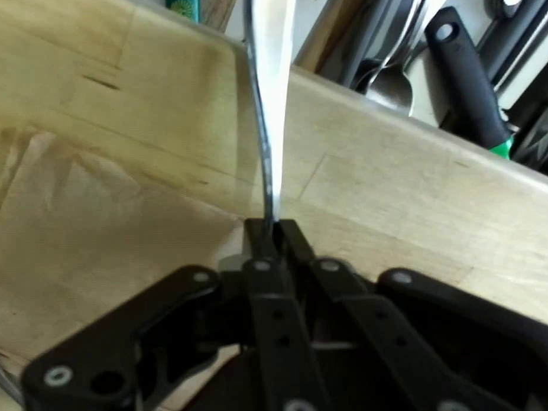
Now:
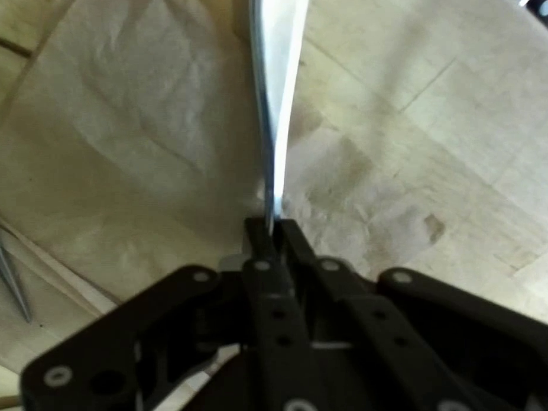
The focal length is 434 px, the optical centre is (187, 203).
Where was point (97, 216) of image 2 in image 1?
[76, 330]
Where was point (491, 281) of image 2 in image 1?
hidden
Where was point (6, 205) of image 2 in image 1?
out of view
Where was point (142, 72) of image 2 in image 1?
[79, 218]
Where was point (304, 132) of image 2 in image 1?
[224, 232]
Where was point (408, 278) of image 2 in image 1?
on the gripper
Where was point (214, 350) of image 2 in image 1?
on the gripper
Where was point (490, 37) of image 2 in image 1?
[347, 135]
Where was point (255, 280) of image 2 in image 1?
on the gripper
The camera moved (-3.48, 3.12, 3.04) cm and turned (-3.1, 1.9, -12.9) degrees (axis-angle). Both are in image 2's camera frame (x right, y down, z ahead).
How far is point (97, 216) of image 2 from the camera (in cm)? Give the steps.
In image 1: (76, 330)
Lens distortion: small
Corrected for the turn = (76, 330) rotated by (3.1, -1.9, 12.9) degrees = (39, 277)
Disparity in y = 277 − 216 = 61 px
Pixels from centre = 277 − 203 = 74 px
Depth = (focal length × move down − pixels from centre × move ahead) / disparity = (434 × 3.12 − 74 × 3.04) / 61 = (1354.08 − 224.96) / 61 = 1129.12 / 61 = 18.5 cm
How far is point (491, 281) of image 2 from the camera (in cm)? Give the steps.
In image 1: hidden, so can't triangulate
Depth ≈ 19.0 cm
